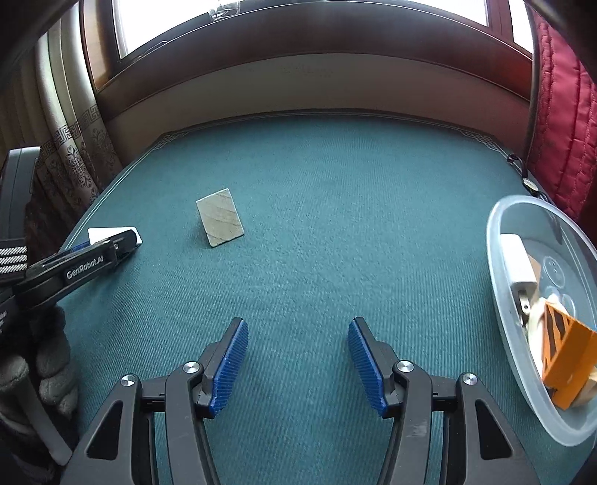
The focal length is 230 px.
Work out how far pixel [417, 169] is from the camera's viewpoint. around 22.1 cm
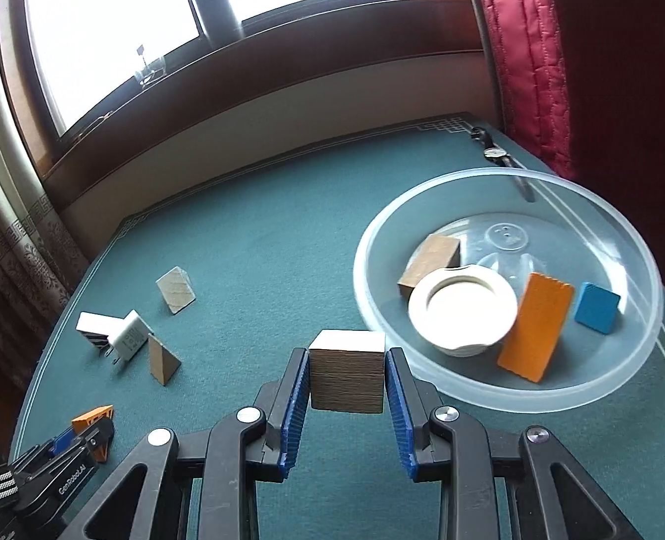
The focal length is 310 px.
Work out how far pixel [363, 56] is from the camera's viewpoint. around 42.0 cm
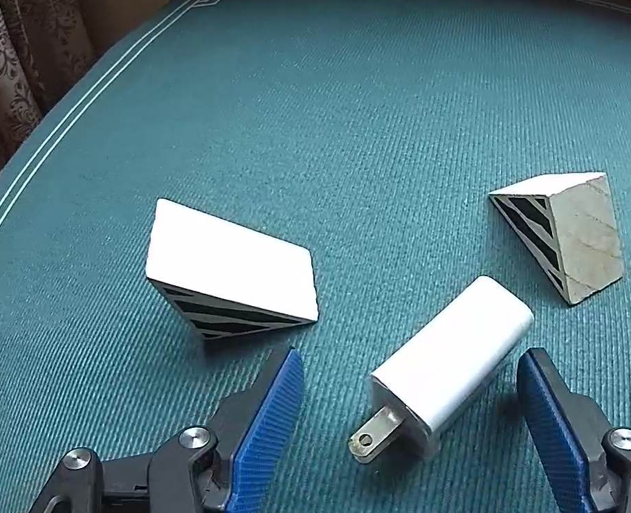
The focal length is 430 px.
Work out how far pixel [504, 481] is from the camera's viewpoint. around 10.1 cm
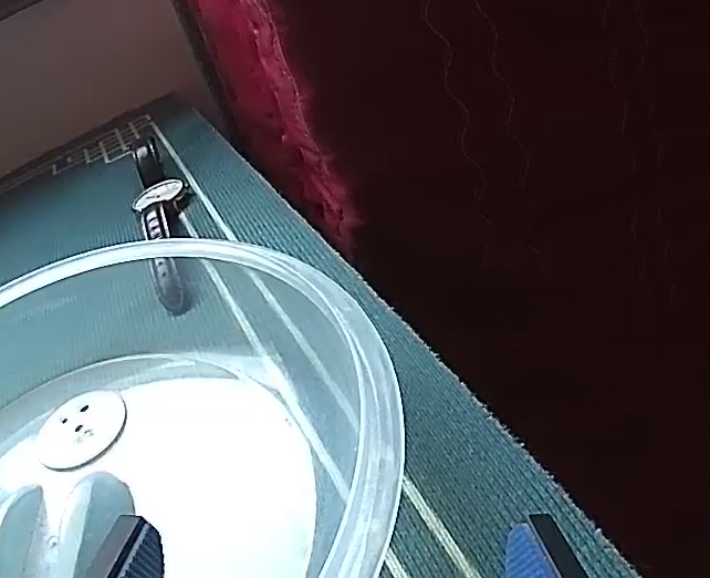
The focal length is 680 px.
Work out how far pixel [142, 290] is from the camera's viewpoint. around 27.1 cm
